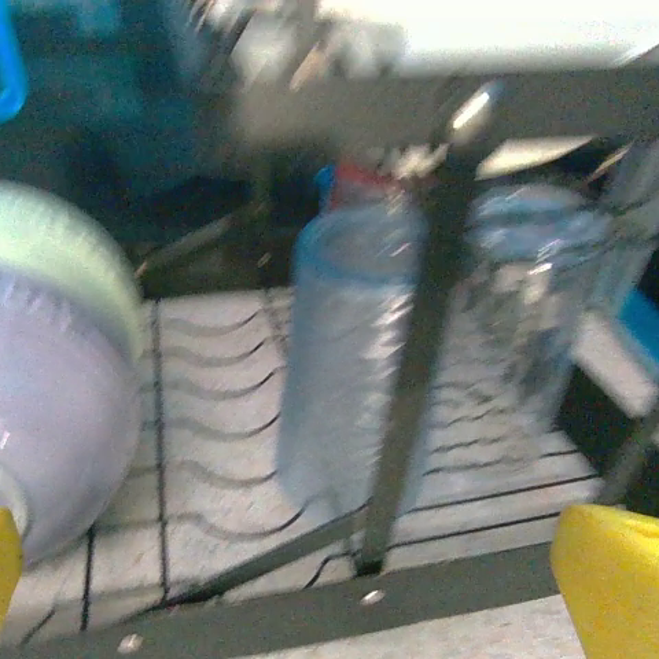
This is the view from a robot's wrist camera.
1. If only the left half of the picture were kept, would the green bowl at (17, 227) be cropped out?
no
2. If the image centre were the origin and the x-axis pointed right, would the green bowl at (17, 227)'s x value be negative or positive?
negative
